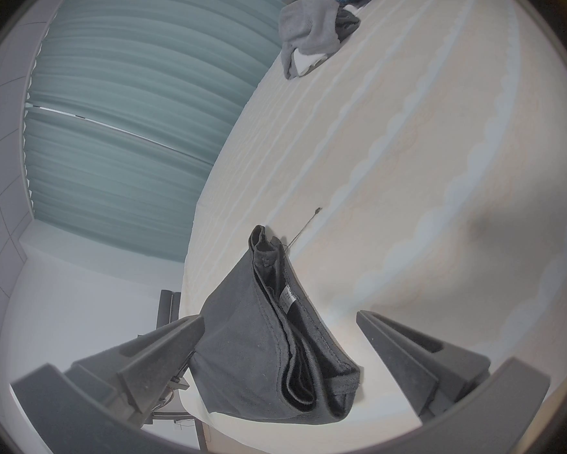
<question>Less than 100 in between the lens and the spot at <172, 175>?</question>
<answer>Yes.</answer>
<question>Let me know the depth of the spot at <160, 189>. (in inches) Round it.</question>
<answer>Roughly 57 in.</answer>
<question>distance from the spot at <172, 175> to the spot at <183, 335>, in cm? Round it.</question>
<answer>Roughly 177 cm.</answer>
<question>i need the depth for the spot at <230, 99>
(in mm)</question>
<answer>Roughly 1135 mm.</answer>
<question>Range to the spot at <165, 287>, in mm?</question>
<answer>Roughly 1873 mm.</answer>
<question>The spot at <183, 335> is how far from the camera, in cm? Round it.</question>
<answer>Roughly 6 cm.</answer>
